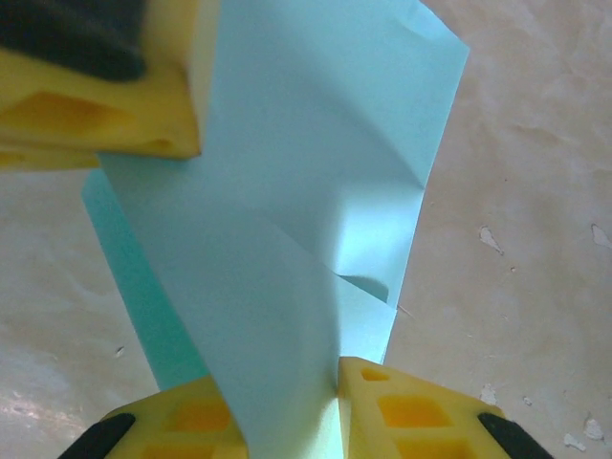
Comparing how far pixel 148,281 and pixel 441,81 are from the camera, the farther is pixel 441,81.
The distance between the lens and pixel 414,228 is 13 cm.
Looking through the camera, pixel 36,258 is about 10 cm away.
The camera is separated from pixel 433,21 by 14 cm.
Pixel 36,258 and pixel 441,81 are 14 cm apart.
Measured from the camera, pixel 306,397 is 8 cm away.
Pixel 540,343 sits 14 cm from the camera.
